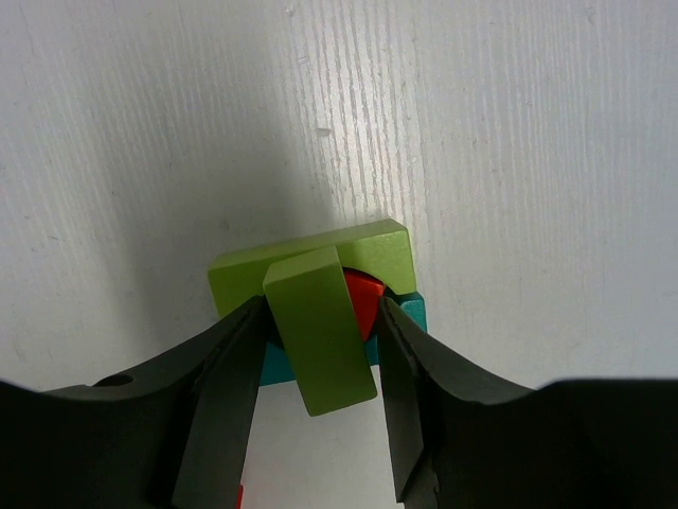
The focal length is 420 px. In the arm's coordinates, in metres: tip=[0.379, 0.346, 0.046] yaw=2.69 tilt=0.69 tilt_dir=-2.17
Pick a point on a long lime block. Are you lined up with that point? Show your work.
Long lime block: at (304, 285)
Where the gripper would land if it went straight down: (321, 306)
Error right in the picture ≈ -0.007 m
Error up in the picture ≈ 0.012 m
Picture right, in the arm's axes = (cos(yaw), sin(yaw)) = (cos(2.69), sin(2.69)) = (-0.900, 0.436)
Picture up, in the arm's axes = (-sin(yaw), cos(yaw)) = (-0.436, -0.900)
Move = error right × picture right + error up × picture up = -0.007 × (-0.900, 0.436) + 0.012 × (-0.436, -0.900) = (0.001, -0.014) m
Goal = tip + move = (0.379, 0.346) + (0.001, -0.014) = (0.380, 0.332) m
Length of the move = √(0.001² + (-0.014)²) = 0.014 m
Lined up (within 0.02 m)? 0.014 < 0.02, so yes
